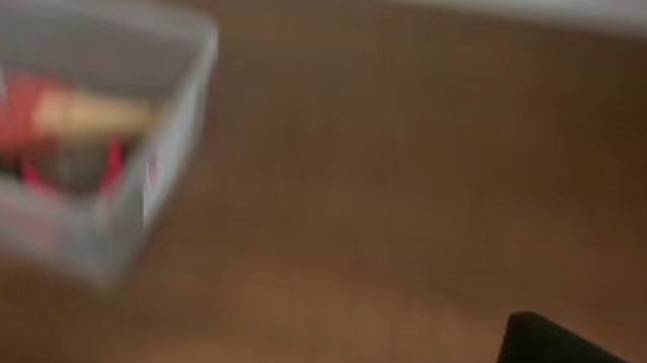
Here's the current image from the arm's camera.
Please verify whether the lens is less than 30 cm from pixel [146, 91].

No

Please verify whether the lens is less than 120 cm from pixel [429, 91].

Yes

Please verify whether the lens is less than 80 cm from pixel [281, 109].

Yes

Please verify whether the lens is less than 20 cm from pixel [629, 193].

No

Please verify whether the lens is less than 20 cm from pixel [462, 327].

No

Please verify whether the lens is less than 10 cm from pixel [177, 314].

No

